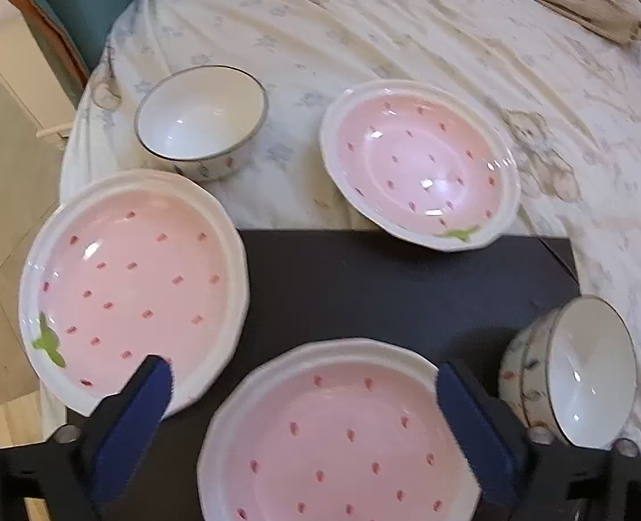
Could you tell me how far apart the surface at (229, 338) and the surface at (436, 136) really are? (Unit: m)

0.286 meters.

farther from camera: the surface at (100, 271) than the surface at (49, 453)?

Yep.

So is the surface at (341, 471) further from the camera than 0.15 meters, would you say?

Yep.

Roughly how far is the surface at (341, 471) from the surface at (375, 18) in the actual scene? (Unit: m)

0.514 meters.

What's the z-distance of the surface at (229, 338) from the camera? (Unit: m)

0.220 meters.

